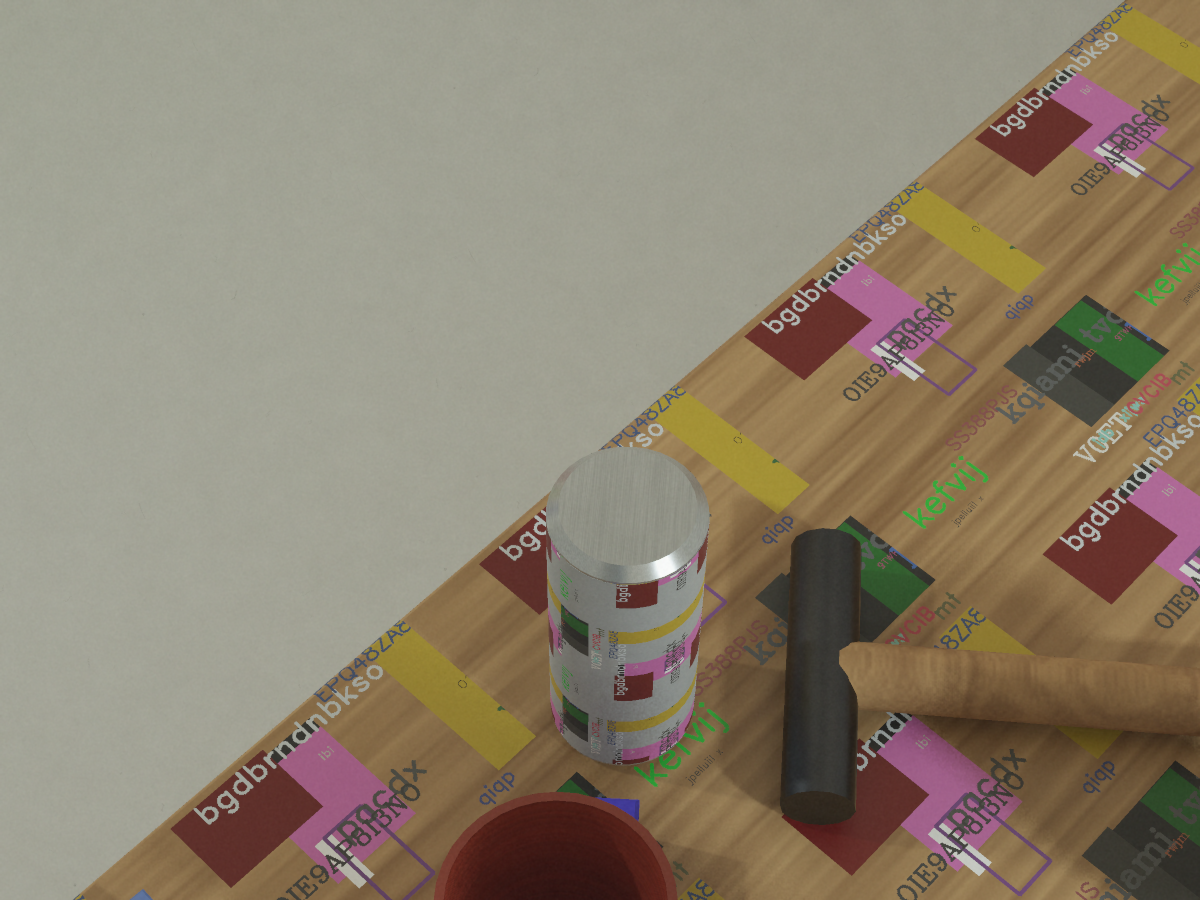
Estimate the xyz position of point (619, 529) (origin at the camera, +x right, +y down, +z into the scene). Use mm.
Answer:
(6, 25, 712)

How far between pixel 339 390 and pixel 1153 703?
4.143 ft

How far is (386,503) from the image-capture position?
191.1 cm

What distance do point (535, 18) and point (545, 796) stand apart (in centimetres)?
165.5

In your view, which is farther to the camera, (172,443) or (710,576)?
(172,443)

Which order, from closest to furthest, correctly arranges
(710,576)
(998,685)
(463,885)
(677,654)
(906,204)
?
(463,885)
(677,654)
(998,685)
(710,576)
(906,204)

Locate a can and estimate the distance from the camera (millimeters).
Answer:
(625,602), 715 millimeters

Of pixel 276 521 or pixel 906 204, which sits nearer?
pixel 906 204

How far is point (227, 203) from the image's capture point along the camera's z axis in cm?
210.6

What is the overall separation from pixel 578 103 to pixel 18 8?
0.583 meters

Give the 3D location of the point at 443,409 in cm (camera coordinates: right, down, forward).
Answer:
(-13.8, -3.6, 196.9)

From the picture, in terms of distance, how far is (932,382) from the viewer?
91.4 cm

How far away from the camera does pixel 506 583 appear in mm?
857

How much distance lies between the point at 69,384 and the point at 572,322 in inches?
17.85

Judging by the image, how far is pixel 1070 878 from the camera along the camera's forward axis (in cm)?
78.8

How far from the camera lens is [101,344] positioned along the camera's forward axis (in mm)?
2009

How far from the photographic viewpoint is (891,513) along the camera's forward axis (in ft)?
2.877

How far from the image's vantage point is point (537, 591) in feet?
2.806
